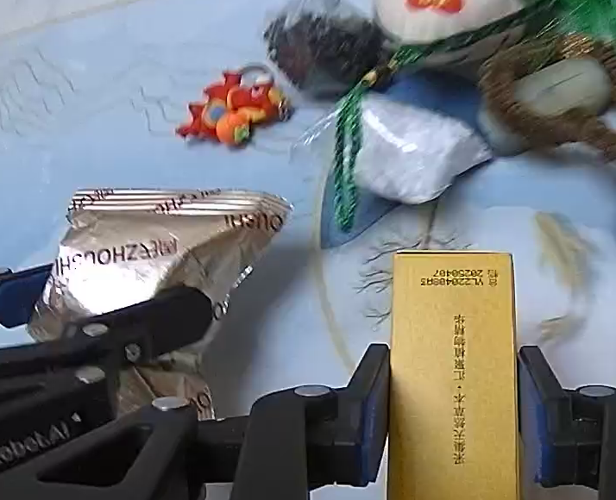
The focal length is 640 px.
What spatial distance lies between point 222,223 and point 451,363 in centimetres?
11.3

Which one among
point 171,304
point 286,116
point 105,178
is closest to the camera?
point 171,304

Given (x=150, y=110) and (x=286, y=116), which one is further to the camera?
(x=150, y=110)

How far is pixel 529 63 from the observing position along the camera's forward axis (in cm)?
23.1

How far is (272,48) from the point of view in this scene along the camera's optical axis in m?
0.284

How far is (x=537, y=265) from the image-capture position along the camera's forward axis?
219 mm

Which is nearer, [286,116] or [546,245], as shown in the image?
[546,245]

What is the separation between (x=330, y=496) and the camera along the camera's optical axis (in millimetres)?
220

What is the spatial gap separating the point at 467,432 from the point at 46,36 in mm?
451

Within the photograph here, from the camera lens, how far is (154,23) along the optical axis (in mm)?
389

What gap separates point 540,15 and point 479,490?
199mm

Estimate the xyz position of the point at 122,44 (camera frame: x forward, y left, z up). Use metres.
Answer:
(0.395, 0.126, 0.129)

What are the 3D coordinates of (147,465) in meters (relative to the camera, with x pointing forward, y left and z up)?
(0.078, 0.021, -0.027)

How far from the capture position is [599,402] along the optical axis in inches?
3.58

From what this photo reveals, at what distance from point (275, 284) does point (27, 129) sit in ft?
0.808

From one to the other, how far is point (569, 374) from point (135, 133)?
0.845 ft

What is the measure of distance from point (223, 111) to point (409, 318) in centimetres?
19.0

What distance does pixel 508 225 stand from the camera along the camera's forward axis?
23.0cm

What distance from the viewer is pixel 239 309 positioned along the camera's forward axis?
0.880 ft

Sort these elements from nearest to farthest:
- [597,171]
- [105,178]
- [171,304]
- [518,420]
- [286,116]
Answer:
[518,420] < [171,304] < [597,171] < [286,116] < [105,178]

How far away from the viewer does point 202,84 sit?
1.112 ft

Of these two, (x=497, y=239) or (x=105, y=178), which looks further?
(x=105, y=178)

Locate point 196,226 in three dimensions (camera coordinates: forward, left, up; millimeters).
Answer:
(222, 39, 8)
